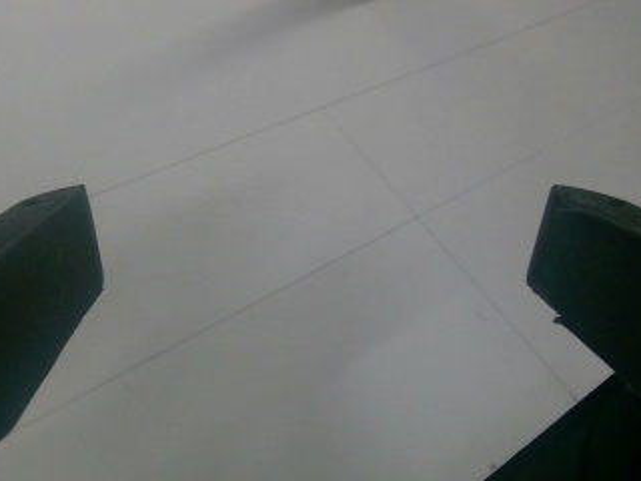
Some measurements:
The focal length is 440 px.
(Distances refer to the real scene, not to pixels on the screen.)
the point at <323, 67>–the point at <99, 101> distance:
0.143 m
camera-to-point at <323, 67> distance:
0.289 m
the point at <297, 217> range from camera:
0.223 m
